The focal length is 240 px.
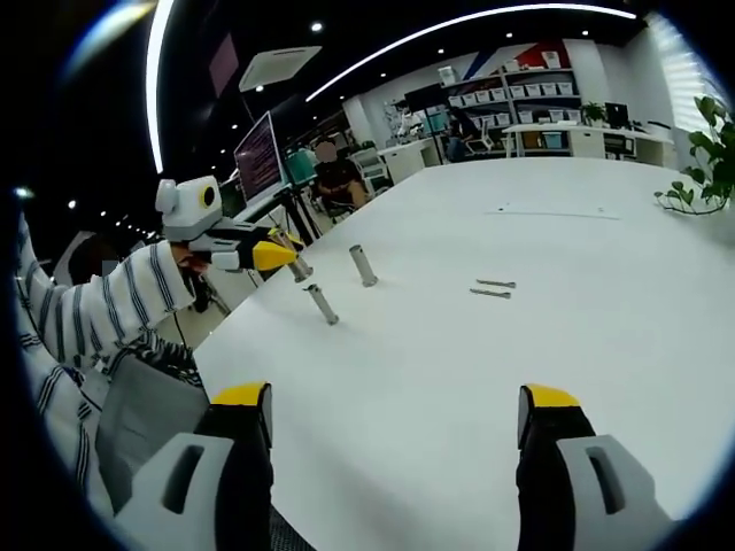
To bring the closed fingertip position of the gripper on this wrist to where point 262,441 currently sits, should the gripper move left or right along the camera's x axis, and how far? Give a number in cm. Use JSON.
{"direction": "left", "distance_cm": 6.9}

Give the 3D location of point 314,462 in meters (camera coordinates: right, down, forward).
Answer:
(-0.062, 0.165, 0.171)

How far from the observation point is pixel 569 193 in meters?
0.41

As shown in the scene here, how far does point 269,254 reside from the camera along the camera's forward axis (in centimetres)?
23.5

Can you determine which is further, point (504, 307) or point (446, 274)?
point (446, 274)

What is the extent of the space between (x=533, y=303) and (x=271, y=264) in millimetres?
289

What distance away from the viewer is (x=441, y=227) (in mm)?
470

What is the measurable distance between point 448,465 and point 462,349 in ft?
0.38

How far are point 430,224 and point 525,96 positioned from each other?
192.47 inches

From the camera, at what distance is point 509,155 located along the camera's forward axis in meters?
2.39

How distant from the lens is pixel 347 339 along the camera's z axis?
0.30 m

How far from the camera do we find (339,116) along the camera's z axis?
204.74 inches

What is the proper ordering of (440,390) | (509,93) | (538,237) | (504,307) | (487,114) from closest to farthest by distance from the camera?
1. (440,390)
2. (504,307)
3. (538,237)
4. (509,93)
5. (487,114)

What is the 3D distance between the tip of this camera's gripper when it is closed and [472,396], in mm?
99

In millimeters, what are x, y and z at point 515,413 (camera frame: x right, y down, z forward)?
(105, 106, 152)

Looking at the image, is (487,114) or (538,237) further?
(487,114)

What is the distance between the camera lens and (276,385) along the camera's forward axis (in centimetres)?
26.8

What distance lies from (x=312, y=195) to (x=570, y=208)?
91.70 inches

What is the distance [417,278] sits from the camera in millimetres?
355

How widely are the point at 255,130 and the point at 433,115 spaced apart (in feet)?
12.08

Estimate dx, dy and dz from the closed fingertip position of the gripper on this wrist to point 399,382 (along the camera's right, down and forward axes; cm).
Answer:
(1.2, 3.7, 9.6)

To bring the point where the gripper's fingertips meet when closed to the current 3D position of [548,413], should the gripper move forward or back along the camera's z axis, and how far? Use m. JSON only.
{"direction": "back", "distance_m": 0.032}

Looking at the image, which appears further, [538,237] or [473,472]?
[538,237]

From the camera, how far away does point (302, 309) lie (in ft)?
1.30

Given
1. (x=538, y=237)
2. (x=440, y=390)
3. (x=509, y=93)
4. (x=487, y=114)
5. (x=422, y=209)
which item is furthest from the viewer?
(x=487, y=114)

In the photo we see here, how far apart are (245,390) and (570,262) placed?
376 millimetres

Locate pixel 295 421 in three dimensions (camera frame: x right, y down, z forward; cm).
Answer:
(-9.2, 14.9, 21.5)
